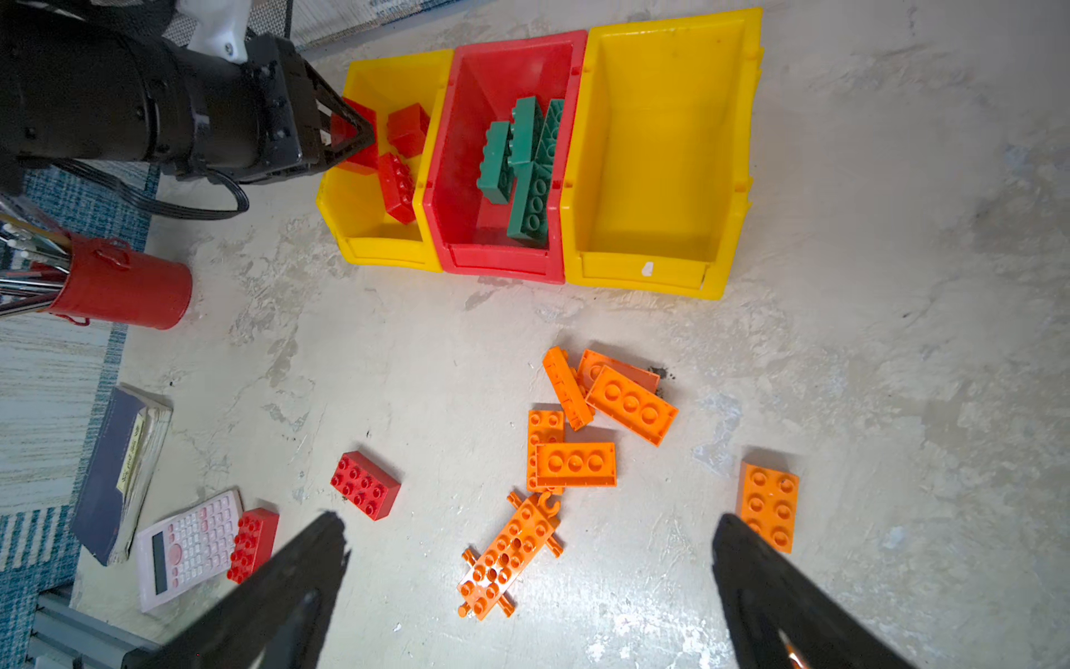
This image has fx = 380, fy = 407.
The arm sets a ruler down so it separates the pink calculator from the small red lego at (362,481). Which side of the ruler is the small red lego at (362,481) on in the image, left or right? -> right
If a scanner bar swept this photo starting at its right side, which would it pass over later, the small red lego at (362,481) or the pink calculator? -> the pink calculator
